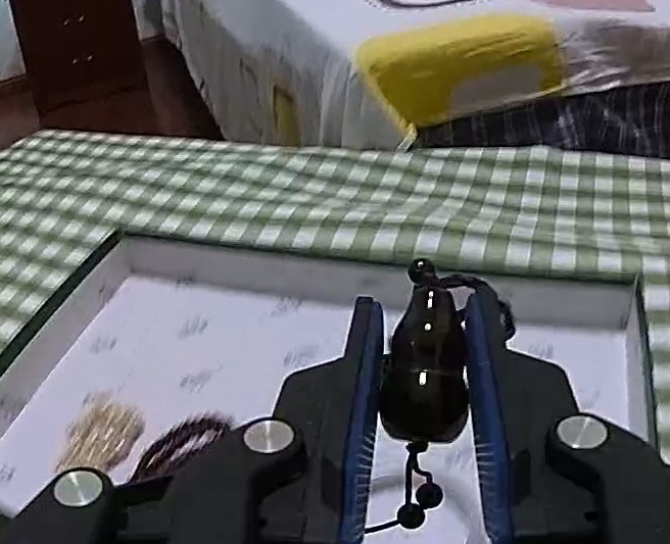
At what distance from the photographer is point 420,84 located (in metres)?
0.562

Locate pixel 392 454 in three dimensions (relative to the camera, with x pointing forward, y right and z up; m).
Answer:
(0.291, 0.025, -0.088)

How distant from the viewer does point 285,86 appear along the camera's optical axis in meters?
0.741

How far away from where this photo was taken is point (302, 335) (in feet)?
1.192

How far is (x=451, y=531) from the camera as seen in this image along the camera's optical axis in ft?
0.831

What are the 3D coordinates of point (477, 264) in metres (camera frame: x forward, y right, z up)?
(0.346, 0.080, 0.003)

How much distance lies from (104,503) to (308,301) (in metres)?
0.316

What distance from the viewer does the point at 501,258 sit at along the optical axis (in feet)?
1.250

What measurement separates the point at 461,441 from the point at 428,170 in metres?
0.284

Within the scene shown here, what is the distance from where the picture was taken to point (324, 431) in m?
0.084

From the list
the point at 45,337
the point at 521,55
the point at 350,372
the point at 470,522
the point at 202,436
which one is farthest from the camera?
the point at 521,55

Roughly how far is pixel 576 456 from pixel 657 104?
0.735m

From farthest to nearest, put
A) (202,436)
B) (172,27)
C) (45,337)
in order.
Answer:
(172,27) → (45,337) → (202,436)

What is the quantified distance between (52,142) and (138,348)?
435 mm

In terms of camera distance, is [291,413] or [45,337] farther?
[45,337]

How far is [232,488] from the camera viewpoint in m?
0.072

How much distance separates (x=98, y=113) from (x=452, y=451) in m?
2.069

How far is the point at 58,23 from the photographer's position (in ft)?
6.376

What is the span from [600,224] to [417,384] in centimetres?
38.2

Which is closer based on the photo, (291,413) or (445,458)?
(291,413)

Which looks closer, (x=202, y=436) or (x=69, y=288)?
(x=202, y=436)

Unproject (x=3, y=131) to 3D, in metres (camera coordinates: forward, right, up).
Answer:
(2.034, -1.236, 0.458)

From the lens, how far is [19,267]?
452mm
